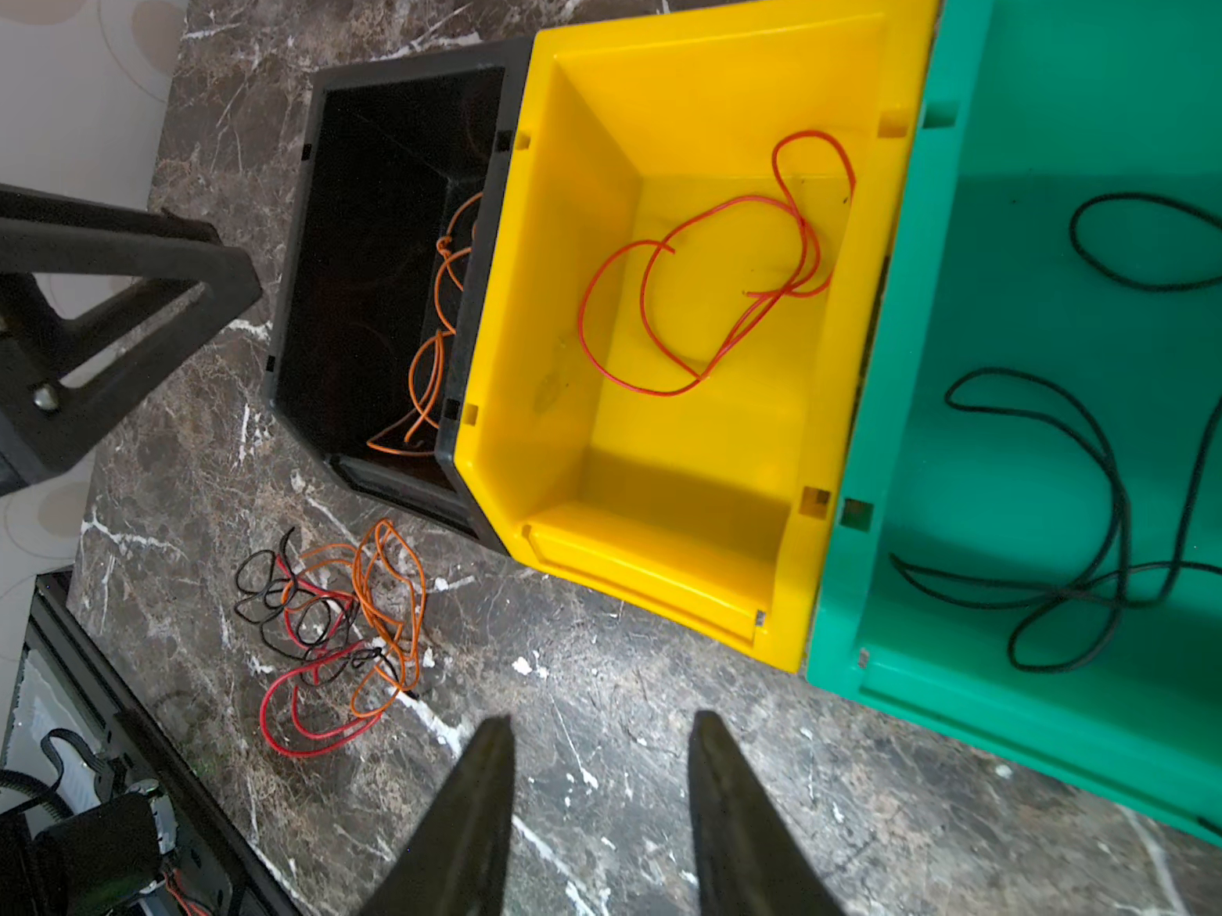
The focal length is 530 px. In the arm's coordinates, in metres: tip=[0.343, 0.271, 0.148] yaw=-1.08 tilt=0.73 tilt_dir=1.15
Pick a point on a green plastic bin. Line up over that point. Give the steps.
Green plastic bin: at (1177, 86)
Going straight down, the gripper lands at: (728, 625)
Error right in the picture ≈ 0.115 m
Error up in the picture ≈ 0.134 m
Picture right, in the arm's axes = (cos(yaw), sin(yaw)) = (cos(-1.08), sin(-1.08)) = (0.471, -0.882)
Picture up, in the arm's axes = (-sin(yaw), cos(yaw)) = (0.882, 0.471)
Move = error right × picture right + error up × picture up = 0.115 × (0.471, -0.882) + 0.134 × (0.882, 0.471) = (0.172, -0.038) m
Goal = tip + move = (0.343, 0.271) + (0.172, -0.038) = (0.515, 0.233) m
Length of the move = √(0.172² + (-0.038)²) = 0.176 m
Already lined up (within 0.02 m)? 0.176 ≥ 0.02, so no
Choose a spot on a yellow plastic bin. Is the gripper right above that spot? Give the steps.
Yellow plastic bin: at (666, 500)
Going straight down, the gripper lands at: (728, 625)
Error right in the picture ≈ -0.035 m
Error up in the picture ≈ 0.039 m
Picture right, in the arm's axes = (cos(yaw), sin(yaw)) = (cos(-1.08), sin(-1.08)) = (0.471, -0.882)
Picture up, in the arm's axes = (-sin(yaw), cos(yaw)) = (0.882, 0.471)
Move = error right × picture right + error up × picture up = -0.035 × (0.471, -0.882) + 0.039 × (0.882, 0.471) = (0.018, 0.049) m
Goal = tip + move = (0.343, 0.271) + (0.018, 0.049) = (0.361, 0.320) m
Length of the move = √(0.018² + 0.049²) = 0.052 m
Lined up (within 0.02 m)? 0.052 ≥ 0.02, so no
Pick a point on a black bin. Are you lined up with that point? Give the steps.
Black bin: at (410, 122)
Going straight down, the gripper lands at: (728, 625)
Error right in the picture ≈ -0.136 m
Error up in the picture ≈ 0.200 m
Picture right, in the arm's axes = (cos(yaw), sin(yaw)) = (cos(-1.08), sin(-1.08)) = (0.471, -0.882)
Picture up, in the arm's axes = (-sin(yaw), cos(yaw)) = (0.882, 0.471)
Move = error right × picture right + error up × picture up = -0.136 × (0.471, -0.882) + 0.200 × (0.882, 0.471) = (0.112, 0.214) m
Goal = tip + move = (0.343, 0.271) + (0.112, 0.214) = (0.455, 0.485) m
Length of the move = √(0.112² + 0.214²) = 0.242 m
Lined up (within 0.02 m)? 0.242 ≥ 0.02, so no
